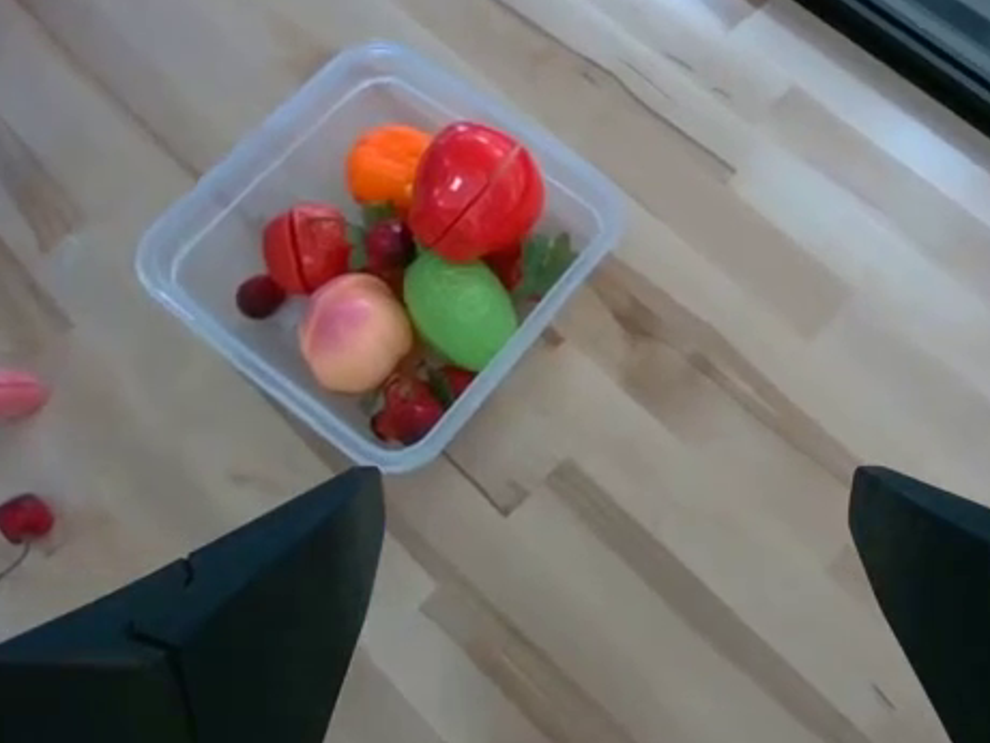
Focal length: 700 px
### the depth at the produce located at (353, 329)? I need it in cm.
32.1 centimeters

### is the produce located at (353, 329) thinner than 8 centimeters across
True or false?
True

### What is the distance between the camera and the red fruit located at (306, 248)? I need it in cm.
33.7 centimeters

### Do you know how wide the red fruit located at (306, 248) is? I need it in cm.
4.5 centimeters

### Report the point-to-point distance between the produce located at (353, 329) and the red fruit located at (306, 248). I need it in cm.
5.2 centimeters

